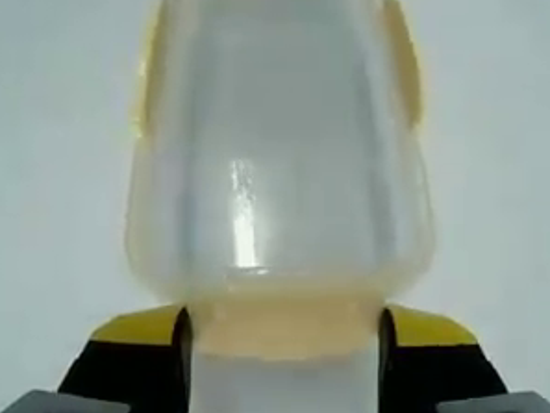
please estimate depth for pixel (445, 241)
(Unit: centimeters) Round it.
Depth: 21 centimeters.
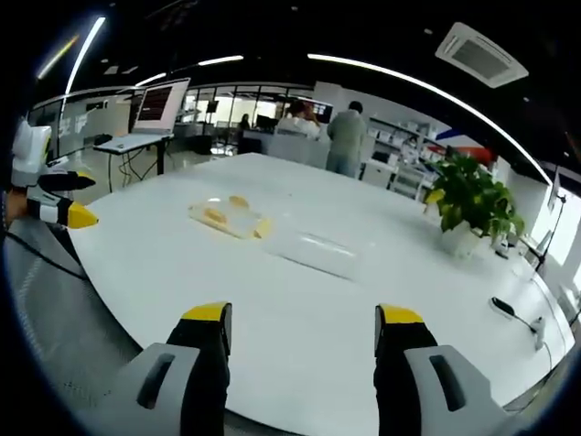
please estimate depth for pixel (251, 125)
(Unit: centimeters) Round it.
Depth: 535 centimeters.
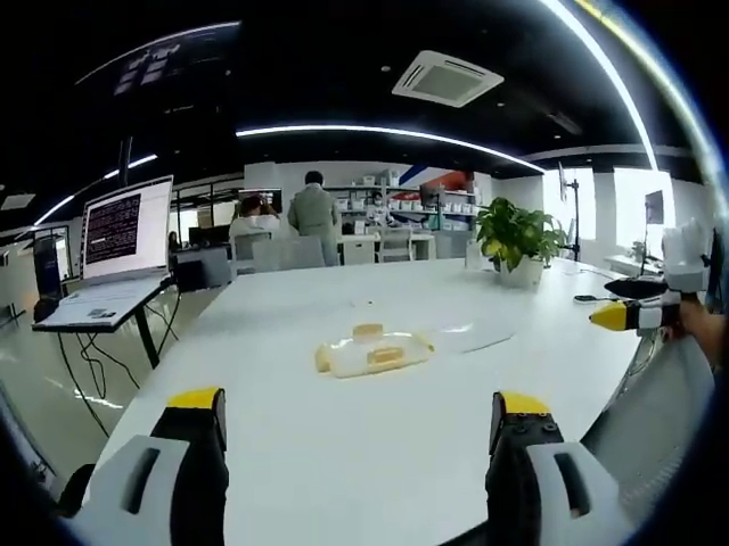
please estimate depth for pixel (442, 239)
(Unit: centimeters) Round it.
Depth: 246 centimeters.
